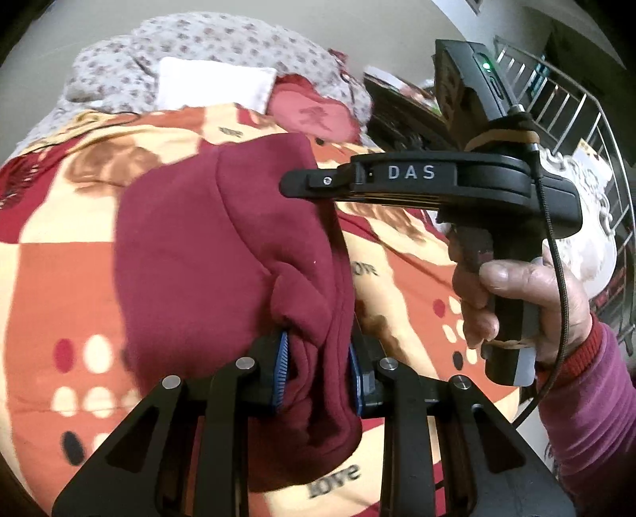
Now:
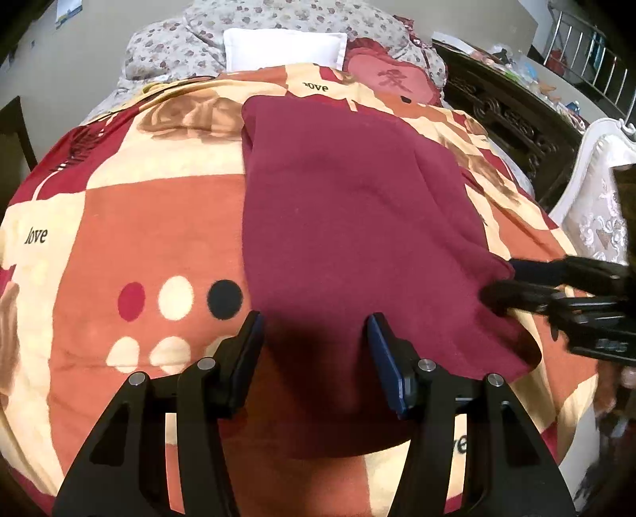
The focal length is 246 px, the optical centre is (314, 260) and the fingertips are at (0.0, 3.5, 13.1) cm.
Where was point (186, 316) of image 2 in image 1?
[107, 370]
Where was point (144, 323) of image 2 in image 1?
[76, 374]
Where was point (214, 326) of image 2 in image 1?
[128, 379]
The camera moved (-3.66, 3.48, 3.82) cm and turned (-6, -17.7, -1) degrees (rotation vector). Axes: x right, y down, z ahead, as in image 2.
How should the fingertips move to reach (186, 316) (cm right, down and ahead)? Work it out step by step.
In image 1: (107, 370)
Lens distortion: too large to triangulate
Depth ≈ 16.0 cm
Right of the camera ≈ -9.4 cm
Down from the camera ≈ 4.1 cm
From the fingertips = (right, down, depth) - fingertips = (-9.4, 4.1, 16.0) - (0.0, 3.5, 13.1) = (-9.4, 0.6, 2.9) cm
Between the fingers? no
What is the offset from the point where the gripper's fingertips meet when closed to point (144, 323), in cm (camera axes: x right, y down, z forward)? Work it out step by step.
In image 1: (76, 374)
Lens distortion: too large to triangulate
Depth ≈ 14.9 cm
Right of the camera ≈ -12.9 cm
Down from the camera ≈ 4.7 cm
From the fingertips = (right, down, depth) - fingertips = (-12.9, 4.7, 14.9) - (0.0, 3.5, 13.1) = (-12.9, 1.2, 1.8) cm
Between the fingers? no
